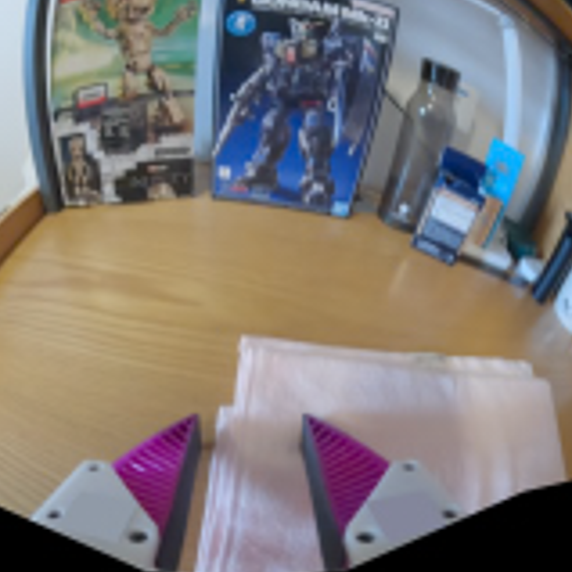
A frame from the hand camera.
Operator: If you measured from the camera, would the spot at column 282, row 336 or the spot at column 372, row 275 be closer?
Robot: the spot at column 282, row 336
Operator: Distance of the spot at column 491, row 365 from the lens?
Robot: around 26.8 cm
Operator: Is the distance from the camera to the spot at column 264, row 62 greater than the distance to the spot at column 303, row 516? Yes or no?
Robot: yes
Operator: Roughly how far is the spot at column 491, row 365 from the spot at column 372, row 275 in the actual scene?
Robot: around 17.0 cm
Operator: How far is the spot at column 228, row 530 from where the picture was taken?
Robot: around 13.8 cm
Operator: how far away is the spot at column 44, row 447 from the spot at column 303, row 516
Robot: around 18.2 cm
